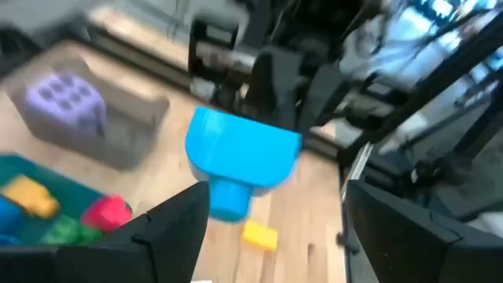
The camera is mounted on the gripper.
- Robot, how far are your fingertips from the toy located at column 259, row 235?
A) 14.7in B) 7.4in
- A
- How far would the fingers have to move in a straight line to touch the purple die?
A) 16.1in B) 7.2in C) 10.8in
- A
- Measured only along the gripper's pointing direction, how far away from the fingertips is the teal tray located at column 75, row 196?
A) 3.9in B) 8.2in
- B
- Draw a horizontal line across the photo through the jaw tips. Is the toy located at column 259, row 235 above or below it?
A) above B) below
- B
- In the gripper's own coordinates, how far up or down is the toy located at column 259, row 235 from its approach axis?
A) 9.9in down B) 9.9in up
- A
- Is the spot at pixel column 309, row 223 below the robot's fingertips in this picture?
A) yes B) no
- A
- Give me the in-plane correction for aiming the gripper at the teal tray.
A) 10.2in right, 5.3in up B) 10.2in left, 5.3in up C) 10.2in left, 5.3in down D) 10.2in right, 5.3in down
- C
